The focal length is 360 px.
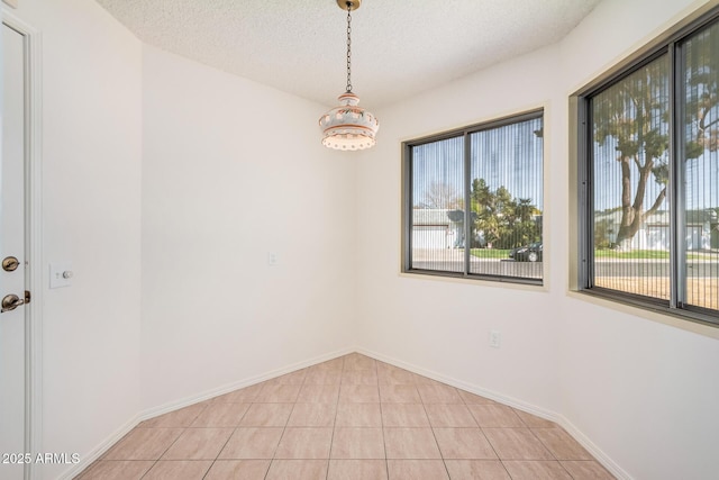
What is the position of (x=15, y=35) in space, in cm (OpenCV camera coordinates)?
(-160, -95, 165)

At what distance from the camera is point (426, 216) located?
3400 mm

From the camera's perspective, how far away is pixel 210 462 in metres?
2.00

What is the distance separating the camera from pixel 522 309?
2.58 meters

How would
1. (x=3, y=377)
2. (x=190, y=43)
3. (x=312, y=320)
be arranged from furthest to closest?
(x=312, y=320) > (x=190, y=43) > (x=3, y=377)

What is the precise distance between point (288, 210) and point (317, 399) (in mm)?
1631

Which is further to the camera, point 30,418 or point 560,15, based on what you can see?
point 560,15

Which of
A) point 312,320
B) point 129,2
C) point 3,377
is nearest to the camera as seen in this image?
point 3,377

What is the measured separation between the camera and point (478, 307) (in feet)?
9.33

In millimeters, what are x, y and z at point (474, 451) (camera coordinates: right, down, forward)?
(682, 1251, 2104)

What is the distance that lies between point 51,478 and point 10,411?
0.44 m

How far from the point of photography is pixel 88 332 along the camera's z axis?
80.1 inches

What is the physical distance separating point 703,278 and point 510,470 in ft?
4.42

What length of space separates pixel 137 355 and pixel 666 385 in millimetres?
3009

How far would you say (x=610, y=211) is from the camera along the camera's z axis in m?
2.15

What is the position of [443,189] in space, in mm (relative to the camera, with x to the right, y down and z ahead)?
(773, -467, 3277)

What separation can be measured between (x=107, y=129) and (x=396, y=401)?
2686 millimetres

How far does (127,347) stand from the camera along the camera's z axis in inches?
91.0

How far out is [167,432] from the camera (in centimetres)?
229

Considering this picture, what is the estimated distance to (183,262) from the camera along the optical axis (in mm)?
2615

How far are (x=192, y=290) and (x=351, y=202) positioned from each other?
1812mm

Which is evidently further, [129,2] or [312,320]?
[312,320]

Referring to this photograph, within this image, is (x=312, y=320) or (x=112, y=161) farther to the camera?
(x=312, y=320)
